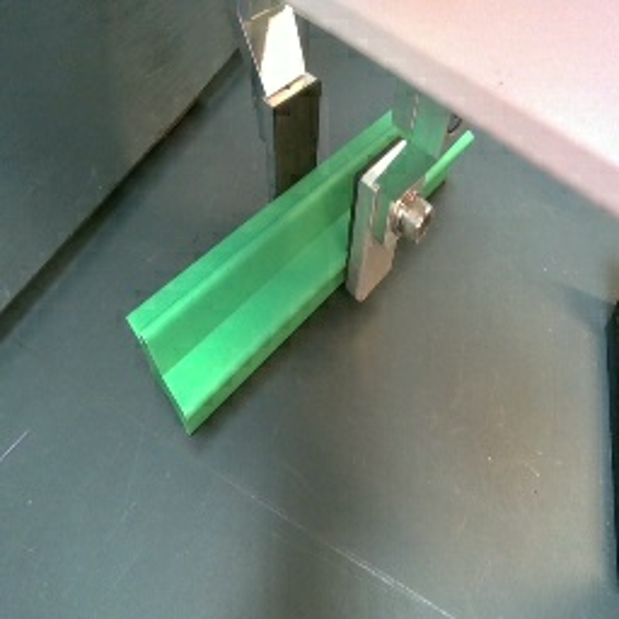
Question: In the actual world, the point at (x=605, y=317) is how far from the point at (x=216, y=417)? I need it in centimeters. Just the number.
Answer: 15.7

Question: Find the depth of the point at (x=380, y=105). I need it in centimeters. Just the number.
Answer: 21.6

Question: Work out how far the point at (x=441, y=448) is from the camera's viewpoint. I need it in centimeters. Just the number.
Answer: 12.5

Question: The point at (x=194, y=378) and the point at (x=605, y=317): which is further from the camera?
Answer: point at (x=605, y=317)

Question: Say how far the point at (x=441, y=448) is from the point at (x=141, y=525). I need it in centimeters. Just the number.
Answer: 9.6

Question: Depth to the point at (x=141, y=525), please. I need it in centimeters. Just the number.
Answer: 11.1

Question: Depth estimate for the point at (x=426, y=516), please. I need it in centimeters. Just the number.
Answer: 11.6

